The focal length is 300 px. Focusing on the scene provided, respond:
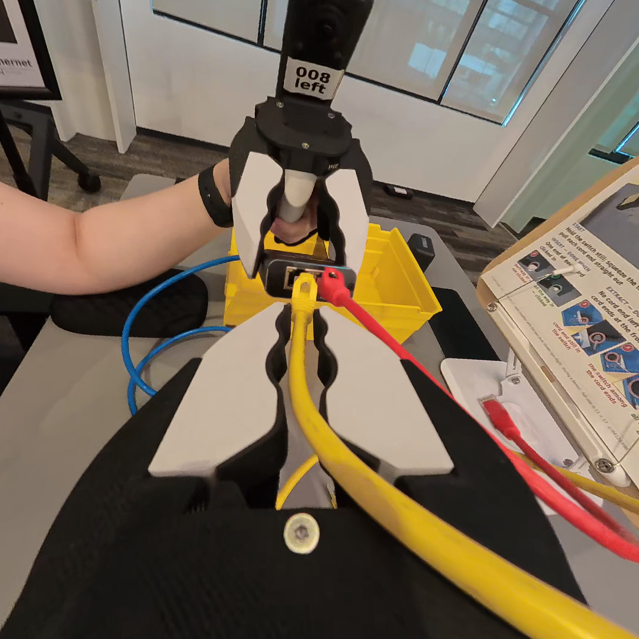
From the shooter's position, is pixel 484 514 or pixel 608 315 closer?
pixel 484 514

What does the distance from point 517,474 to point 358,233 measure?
0.567 ft

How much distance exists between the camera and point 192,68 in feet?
7.168

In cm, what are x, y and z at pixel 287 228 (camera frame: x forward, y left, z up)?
(27.6, 3.0, 8.3)

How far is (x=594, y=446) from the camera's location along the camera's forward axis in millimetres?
276

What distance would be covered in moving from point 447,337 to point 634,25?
10.751 ft

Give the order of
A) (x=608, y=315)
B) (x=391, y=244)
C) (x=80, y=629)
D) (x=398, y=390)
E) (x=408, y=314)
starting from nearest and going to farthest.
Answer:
(x=80, y=629), (x=398, y=390), (x=608, y=315), (x=408, y=314), (x=391, y=244)

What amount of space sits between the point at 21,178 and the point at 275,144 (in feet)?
2.989

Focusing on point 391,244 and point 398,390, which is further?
point 391,244

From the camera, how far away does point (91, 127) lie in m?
2.156

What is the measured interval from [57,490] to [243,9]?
290.3 cm

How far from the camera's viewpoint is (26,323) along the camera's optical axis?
20.77 inches

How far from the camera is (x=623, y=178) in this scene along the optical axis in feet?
1.120

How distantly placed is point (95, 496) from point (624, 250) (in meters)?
0.455

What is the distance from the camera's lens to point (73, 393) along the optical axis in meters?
0.312

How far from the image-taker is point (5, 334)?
1064 mm

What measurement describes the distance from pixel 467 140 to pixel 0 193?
3.483 meters

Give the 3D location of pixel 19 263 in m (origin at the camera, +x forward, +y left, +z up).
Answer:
(0.308, 0.321, 0.061)

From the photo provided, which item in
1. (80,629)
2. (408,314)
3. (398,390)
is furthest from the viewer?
(408,314)

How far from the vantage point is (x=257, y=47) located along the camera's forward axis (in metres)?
2.170

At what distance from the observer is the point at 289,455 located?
0.333 meters

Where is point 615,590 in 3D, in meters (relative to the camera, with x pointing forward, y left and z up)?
(0.338, -0.325, -0.297)
